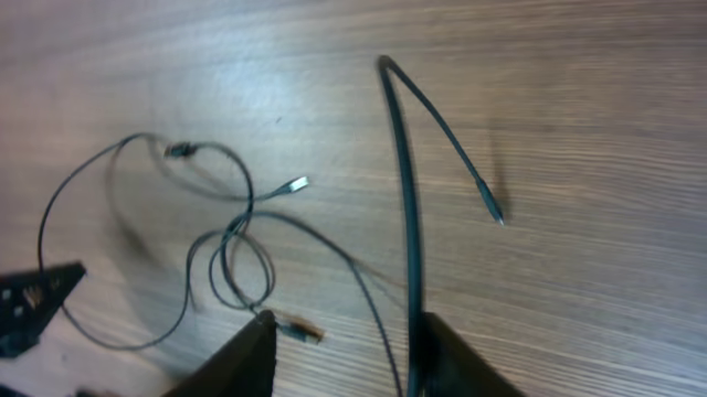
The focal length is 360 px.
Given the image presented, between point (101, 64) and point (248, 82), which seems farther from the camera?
point (101, 64)

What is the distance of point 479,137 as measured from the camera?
272mm

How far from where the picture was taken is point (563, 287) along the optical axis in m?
0.27

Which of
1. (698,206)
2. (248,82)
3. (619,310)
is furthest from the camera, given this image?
(248,82)

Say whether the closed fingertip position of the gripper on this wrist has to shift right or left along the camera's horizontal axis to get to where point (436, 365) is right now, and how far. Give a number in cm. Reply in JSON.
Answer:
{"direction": "right", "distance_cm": 2.0}

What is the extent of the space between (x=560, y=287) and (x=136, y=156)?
0.44m

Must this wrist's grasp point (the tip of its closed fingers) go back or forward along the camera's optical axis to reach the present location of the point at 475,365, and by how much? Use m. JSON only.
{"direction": "back", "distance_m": 0.030}

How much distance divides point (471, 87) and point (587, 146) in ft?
0.29

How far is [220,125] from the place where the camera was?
35.8 centimetres

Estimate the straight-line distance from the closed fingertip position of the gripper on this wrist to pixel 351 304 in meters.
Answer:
0.26

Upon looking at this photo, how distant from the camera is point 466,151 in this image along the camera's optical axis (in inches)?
10.90

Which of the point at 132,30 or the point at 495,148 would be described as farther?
the point at 132,30

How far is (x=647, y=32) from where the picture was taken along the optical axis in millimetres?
224

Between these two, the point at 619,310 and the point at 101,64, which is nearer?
the point at 619,310

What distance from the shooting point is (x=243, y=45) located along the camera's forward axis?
332 millimetres

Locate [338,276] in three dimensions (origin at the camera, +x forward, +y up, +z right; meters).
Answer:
(0.340, -0.075, -0.011)

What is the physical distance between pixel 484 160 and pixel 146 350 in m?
0.48

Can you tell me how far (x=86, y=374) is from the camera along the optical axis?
20.94 inches

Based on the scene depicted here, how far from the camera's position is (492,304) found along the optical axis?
29.2 cm

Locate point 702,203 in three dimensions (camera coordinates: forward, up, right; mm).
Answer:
(230, -4, 228)

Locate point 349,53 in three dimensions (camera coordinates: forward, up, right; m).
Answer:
(0.297, 0.120, 0.000)

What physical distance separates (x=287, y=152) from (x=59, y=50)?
332 mm

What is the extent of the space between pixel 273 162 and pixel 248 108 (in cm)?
5.7

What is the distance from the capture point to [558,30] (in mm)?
241

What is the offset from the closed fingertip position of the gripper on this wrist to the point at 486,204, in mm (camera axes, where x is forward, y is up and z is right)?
(184, 29, 107)

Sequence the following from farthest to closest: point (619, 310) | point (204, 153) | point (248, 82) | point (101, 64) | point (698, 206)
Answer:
point (101, 64), point (204, 153), point (248, 82), point (619, 310), point (698, 206)

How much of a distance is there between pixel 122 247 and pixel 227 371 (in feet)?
1.54
